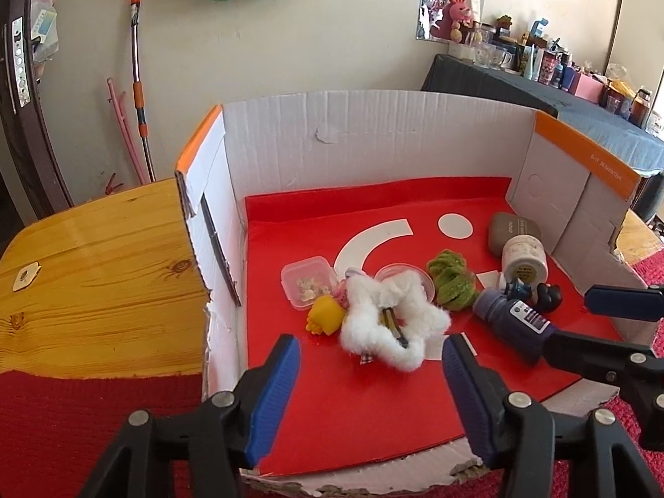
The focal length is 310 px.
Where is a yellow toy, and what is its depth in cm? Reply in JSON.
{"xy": [326, 315], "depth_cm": 17.6}
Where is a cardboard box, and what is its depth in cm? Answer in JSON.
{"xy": [312, 140], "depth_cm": 22.2}
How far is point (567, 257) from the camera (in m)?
0.240
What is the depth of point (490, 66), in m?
0.996
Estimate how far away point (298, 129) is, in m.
0.213
